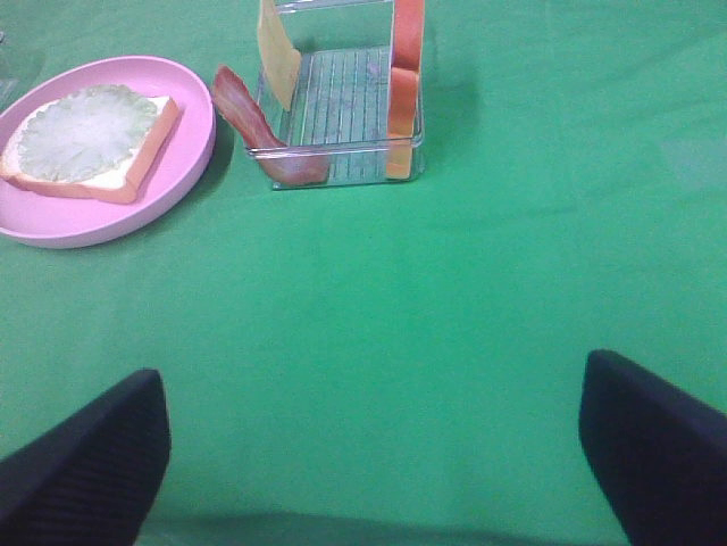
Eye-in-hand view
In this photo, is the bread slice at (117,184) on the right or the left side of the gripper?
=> Left
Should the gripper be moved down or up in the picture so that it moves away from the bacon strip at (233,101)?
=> Down
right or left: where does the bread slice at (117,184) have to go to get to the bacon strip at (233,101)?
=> Right
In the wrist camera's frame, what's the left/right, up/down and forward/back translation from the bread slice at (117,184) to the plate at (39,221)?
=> Left 0.065 m; down 0.027 m; forward 0.010 m
